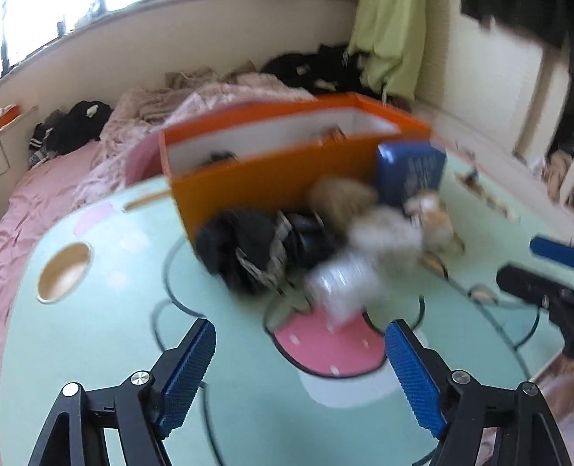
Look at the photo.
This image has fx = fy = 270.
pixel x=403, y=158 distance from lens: 6.4in
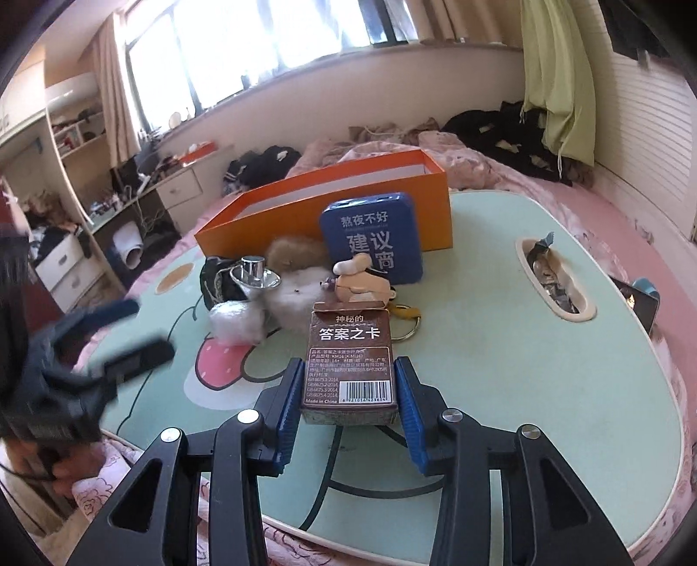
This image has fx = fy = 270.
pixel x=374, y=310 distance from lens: 4.7in
